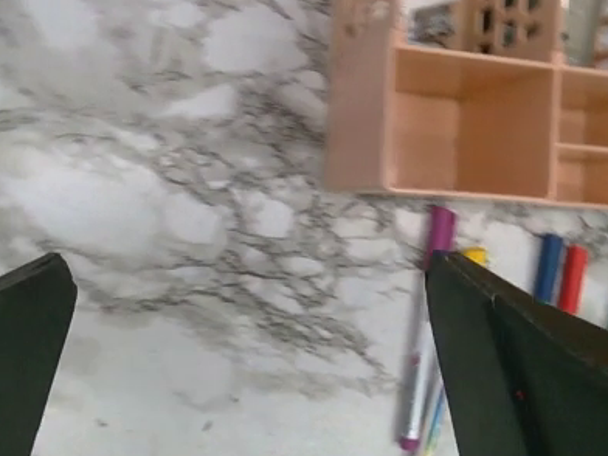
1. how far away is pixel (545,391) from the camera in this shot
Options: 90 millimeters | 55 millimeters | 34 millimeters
90 millimeters
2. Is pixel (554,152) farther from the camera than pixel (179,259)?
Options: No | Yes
No
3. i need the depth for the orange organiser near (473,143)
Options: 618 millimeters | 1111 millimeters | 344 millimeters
344 millimeters
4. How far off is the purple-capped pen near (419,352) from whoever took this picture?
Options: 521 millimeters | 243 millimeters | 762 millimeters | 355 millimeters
355 millimeters
